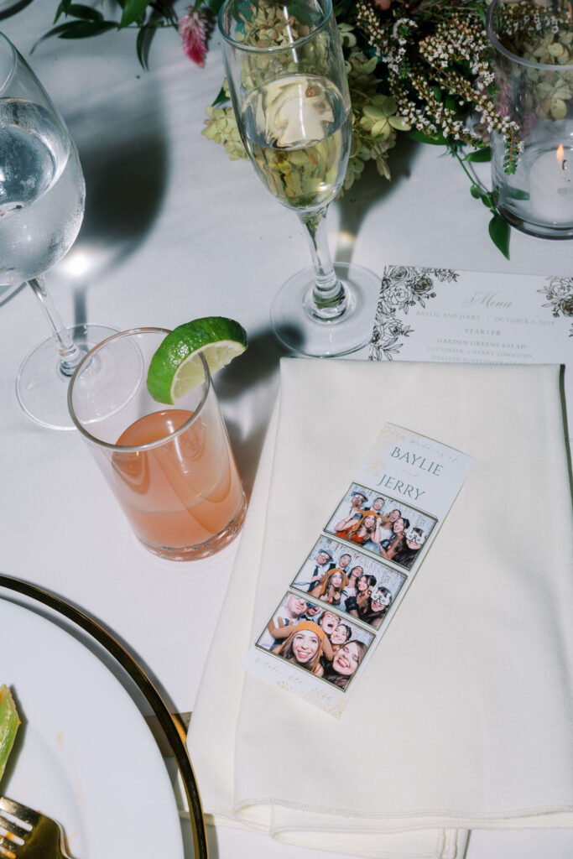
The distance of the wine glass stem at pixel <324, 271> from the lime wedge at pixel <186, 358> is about 126mm.
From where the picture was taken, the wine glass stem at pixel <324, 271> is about 606mm away.
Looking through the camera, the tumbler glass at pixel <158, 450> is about 495mm away.
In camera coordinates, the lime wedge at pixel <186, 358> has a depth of 506mm.
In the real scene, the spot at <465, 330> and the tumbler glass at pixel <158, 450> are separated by 178mm, point to point.
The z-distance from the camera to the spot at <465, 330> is 594mm.
